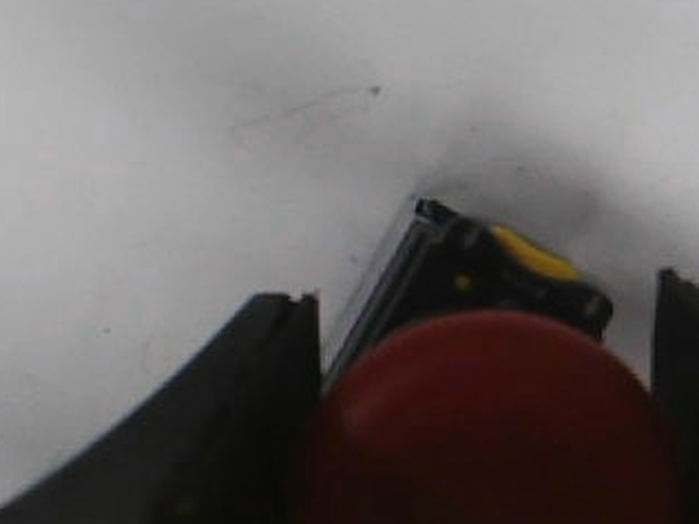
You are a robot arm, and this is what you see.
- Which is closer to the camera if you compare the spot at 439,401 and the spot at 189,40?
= spot at 439,401
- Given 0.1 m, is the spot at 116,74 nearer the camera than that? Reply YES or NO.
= NO.
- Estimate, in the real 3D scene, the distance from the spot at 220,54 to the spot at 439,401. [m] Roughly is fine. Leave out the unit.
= 0.09
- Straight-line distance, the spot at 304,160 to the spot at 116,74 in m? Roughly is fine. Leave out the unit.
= 0.03
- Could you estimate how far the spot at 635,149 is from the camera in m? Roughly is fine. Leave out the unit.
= 0.17
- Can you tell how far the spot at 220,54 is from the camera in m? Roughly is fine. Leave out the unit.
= 0.17
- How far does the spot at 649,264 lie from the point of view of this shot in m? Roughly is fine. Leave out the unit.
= 0.18
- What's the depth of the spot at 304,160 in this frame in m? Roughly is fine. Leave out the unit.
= 0.18
